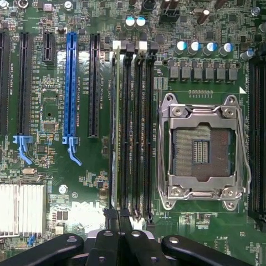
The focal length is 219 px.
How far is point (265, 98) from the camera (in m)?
0.195
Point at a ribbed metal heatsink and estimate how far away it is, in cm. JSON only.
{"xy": [18, 209], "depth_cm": 18.6}
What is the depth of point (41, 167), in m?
0.196
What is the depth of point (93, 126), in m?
0.195
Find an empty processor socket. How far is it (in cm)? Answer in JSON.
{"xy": [201, 149], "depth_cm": 19.5}
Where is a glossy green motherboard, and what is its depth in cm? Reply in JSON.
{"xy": [51, 166], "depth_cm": 19.6}
